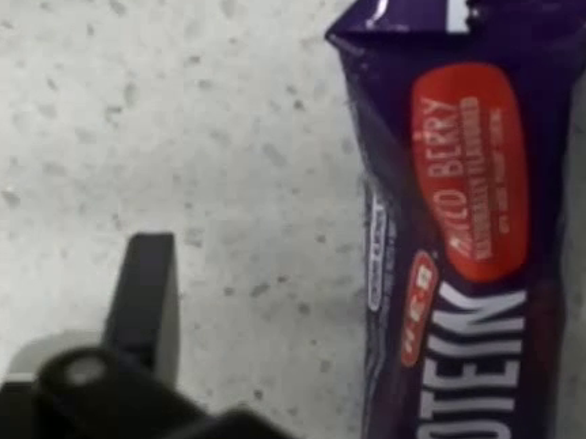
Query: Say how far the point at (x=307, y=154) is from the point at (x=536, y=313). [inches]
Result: 1.9in
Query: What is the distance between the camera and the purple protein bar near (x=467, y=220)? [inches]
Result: 6.5in
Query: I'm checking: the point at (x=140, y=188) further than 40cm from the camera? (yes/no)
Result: no
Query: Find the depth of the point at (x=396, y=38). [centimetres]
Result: 15.5cm
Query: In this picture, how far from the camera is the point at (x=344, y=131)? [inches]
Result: 7.2in
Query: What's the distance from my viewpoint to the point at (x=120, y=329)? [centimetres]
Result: 12.7cm
